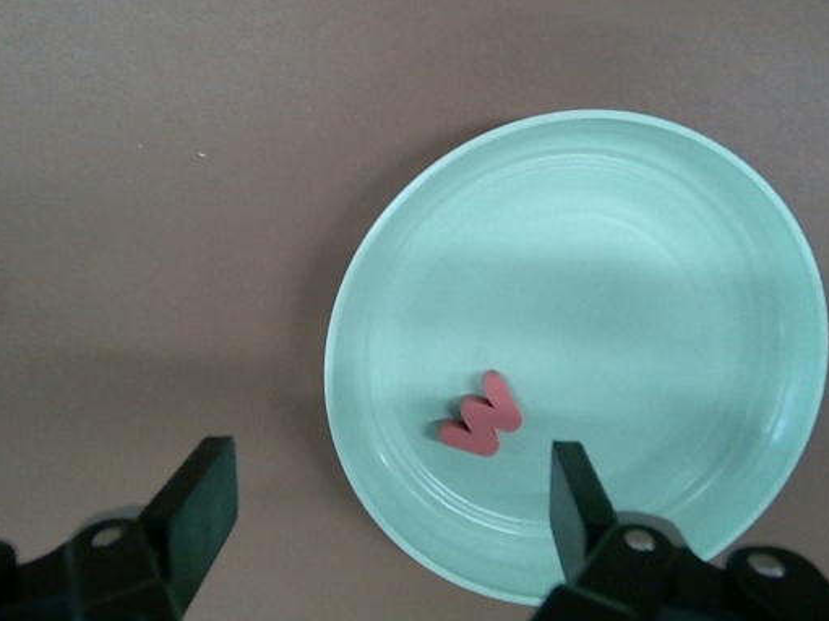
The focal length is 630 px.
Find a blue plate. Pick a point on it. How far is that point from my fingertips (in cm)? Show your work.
Where the fingertips would meet: pixel (397, 462), depth: about 16.4 cm
Blue plate: pixel (599, 256), depth: about 25.7 cm
Forward = object depth - fingertip depth = 25.7 - 16.4 = 9.3 cm
Right of the fingertips: about 7.6 cm
Down from the fingertips: about -5.1 cm
Straight-line distance = sqrt(forward^2 + right^2 + down^2) = sqrt(9.3^2 + 7.6^2 + (-5.1)^2) = 13.0 cm
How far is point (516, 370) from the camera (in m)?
0.261
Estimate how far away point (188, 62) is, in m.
0.237
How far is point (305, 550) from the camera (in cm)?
26.8
